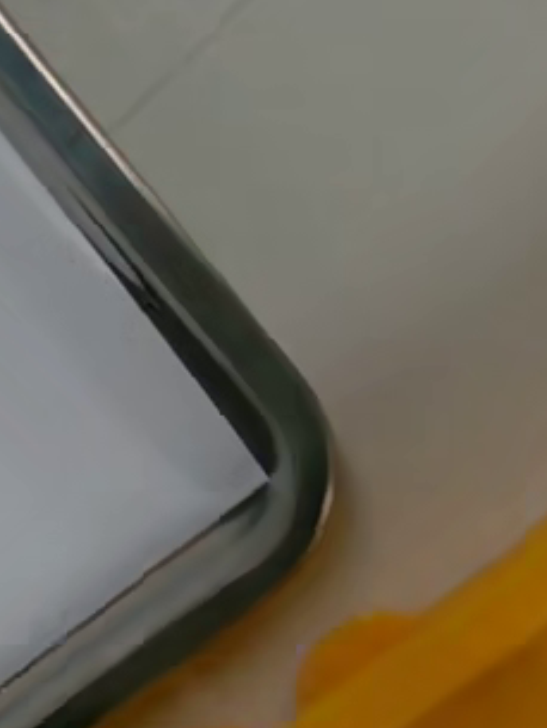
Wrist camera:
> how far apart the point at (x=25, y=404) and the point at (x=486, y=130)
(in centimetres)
14.6
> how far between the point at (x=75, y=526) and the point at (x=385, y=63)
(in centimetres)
15.3
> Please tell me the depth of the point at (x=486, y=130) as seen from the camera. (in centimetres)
26.5
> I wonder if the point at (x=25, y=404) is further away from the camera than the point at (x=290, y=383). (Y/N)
Y.
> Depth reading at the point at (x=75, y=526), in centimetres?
27.1
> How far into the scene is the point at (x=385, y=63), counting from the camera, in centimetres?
26.6
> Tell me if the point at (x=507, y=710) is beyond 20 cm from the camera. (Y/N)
Y.
